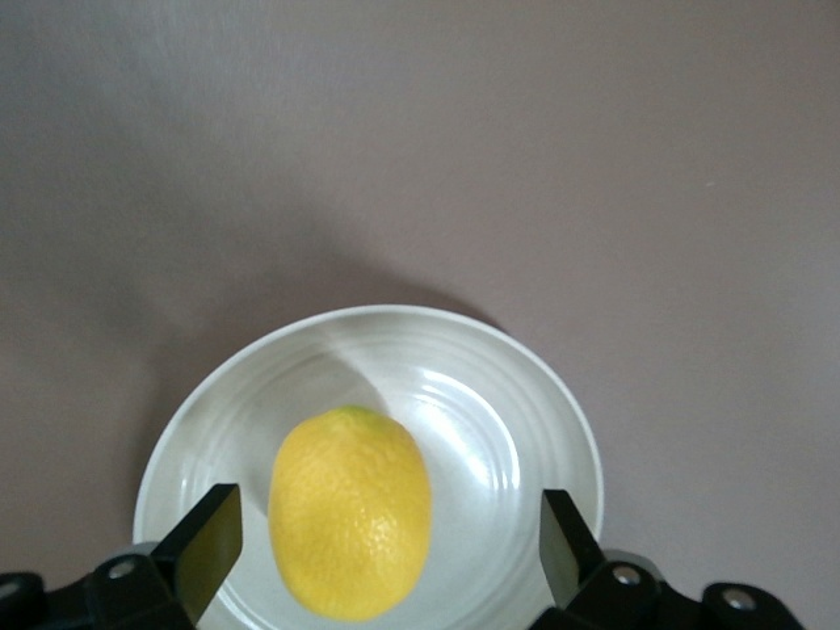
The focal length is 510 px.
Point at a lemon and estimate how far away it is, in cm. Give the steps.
Position in the image: (351, 491)
Edges: (269, 513), (431, 513)
Span in the image = 431 - 269 = 162 px
Actual span ≈ 5.8 cm
Distance from the camera = focal length · actual span / span in the image = 510 · 5.8 / 162 = 18.3 cm
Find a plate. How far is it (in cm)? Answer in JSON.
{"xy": [496, 425], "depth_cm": 23.3}
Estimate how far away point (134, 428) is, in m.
0.213
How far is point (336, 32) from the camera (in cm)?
20.0
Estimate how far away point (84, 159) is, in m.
0.192
